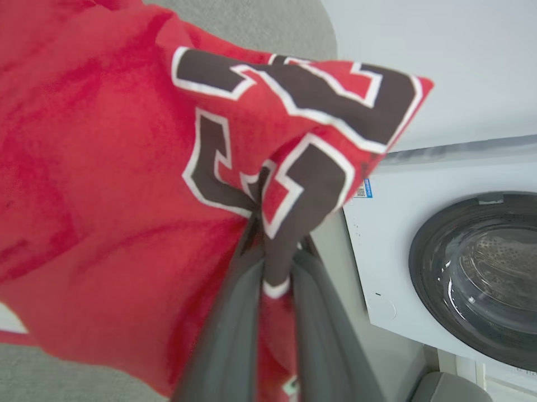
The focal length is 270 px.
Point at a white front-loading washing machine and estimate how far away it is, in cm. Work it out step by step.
Location: (507, 278)
Edges: (487, 140), (487, 363)
Apparent span = 363 − 140 = 223 px
True span ≈ 59.2 cm
Depth = focal length × true span ÷ apparent span = 270 × 59.2 ÷ 223 = 71.7 cm
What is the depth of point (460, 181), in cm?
65.4
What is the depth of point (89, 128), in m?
0.106
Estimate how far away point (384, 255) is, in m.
0.885
